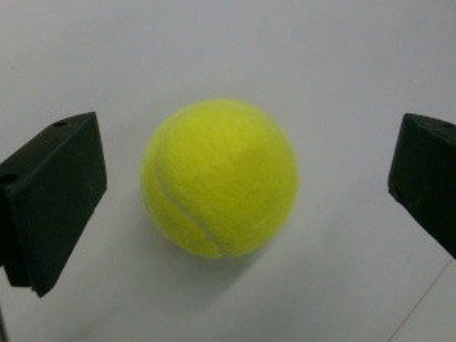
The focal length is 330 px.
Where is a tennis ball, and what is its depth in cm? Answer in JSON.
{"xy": [221, 180], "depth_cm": 11.4}
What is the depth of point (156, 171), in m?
0.123
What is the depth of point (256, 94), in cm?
20.1
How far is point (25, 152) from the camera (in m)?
0.073
